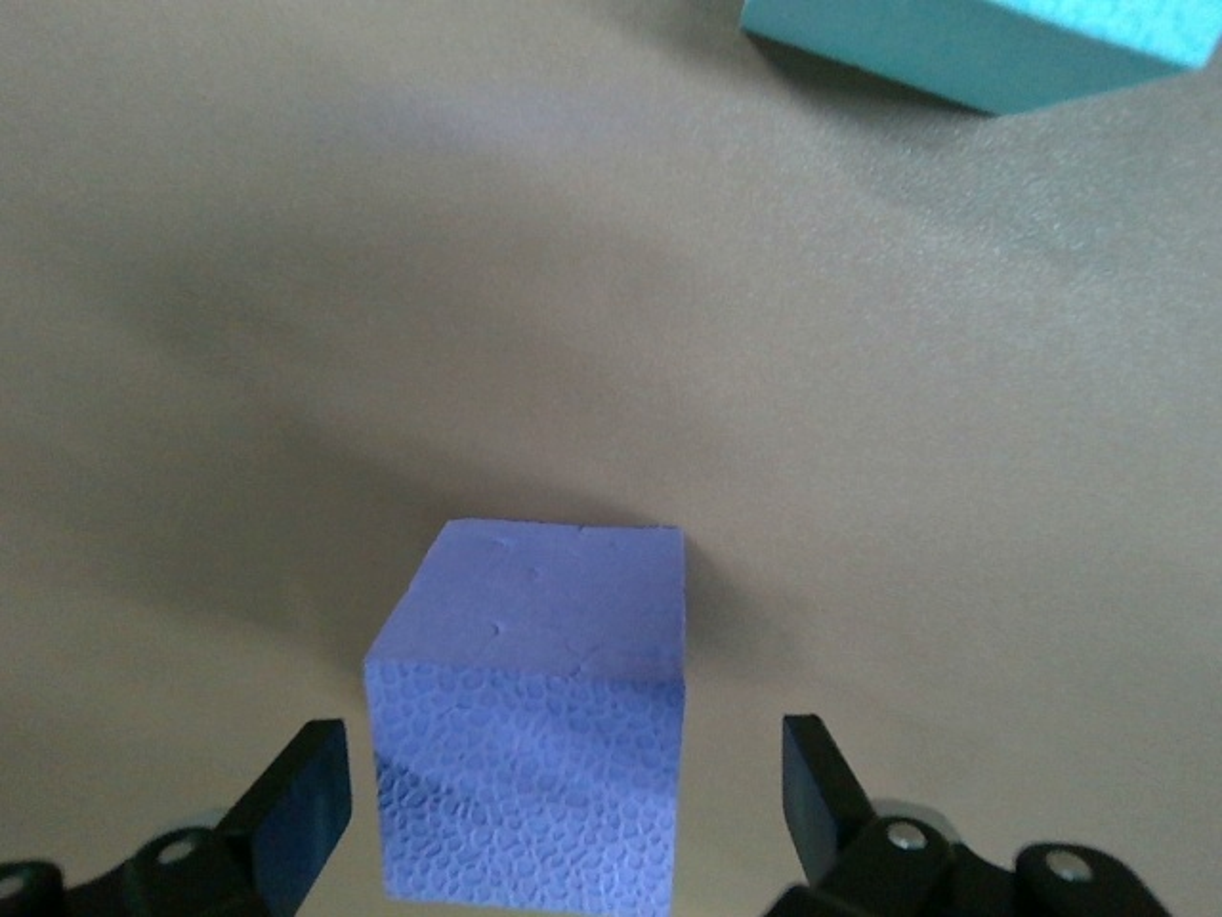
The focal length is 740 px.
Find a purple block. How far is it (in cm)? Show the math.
Position in the image: (524, 669)
Opposite edges: (371, 710), (680, 723)
Apparent span = sqrt((680 - 371)^2 + (723 - 710)^2) = 309 px
Real span: about 5.4 cm
Depth = focal length * real span / apparent span = 740 * 5.4 / 309 = 12.9 cm
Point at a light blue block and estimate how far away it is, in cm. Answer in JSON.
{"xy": [995, 56], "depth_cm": 11.2}
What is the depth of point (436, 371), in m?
0.174
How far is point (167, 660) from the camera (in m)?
0.205
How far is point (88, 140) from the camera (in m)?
0.162
